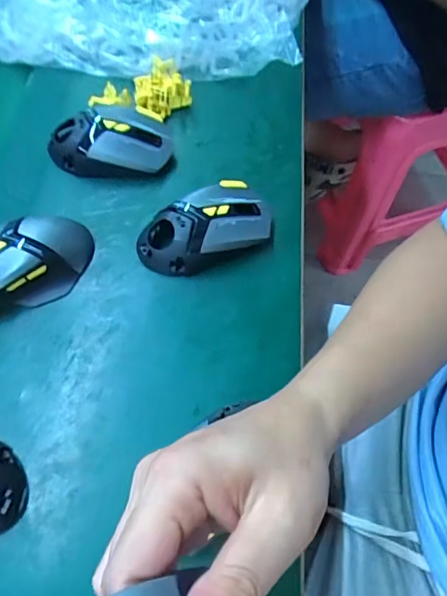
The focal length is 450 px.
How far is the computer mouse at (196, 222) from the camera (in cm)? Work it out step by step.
Edge pixels: (137, 255), (265, 204)
Physical span ≈ 12.2 cm
Apparent span = √((265 - 137)² + (255 - 204)²) = 138 px
Depth = focal length · physical span / apparent span = 450 · 12.2 / 138 = 39.8 cm
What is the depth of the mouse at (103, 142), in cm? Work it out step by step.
Edge pixels: (47, 144), (173, 144)
Physical span ≈ 12.1 cm
Apparent span = 173 - 47 = 126 px
Depth = focal length · physical span / apparent span = 450 · 12.1 / 126 = 43.2 cm
